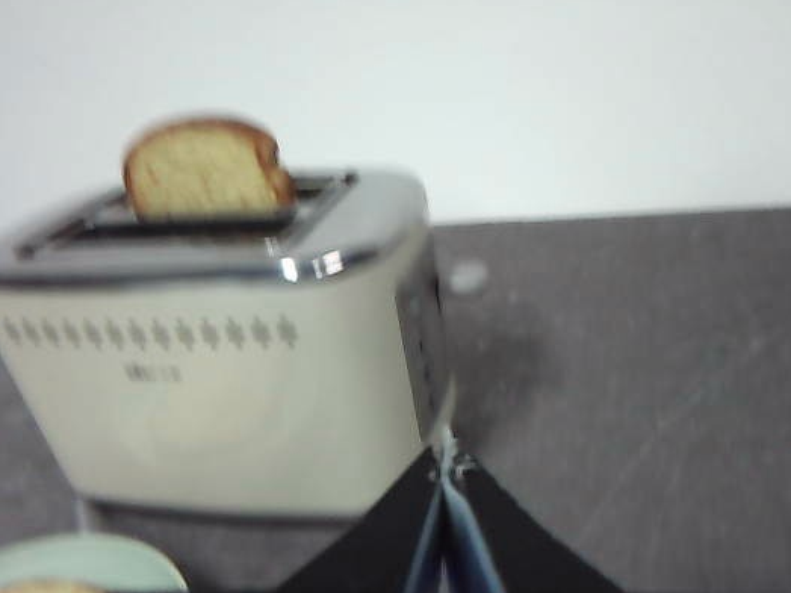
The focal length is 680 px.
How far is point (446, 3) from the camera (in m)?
0.695
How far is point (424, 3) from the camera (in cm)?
69.8
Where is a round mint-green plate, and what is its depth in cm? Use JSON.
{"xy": [112, 563], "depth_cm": 38.5}
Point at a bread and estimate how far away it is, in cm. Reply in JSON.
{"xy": [197, 167], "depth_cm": 39.5}
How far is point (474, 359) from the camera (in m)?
0.557
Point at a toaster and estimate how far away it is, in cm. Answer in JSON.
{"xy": [230, 363], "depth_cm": 34.9}
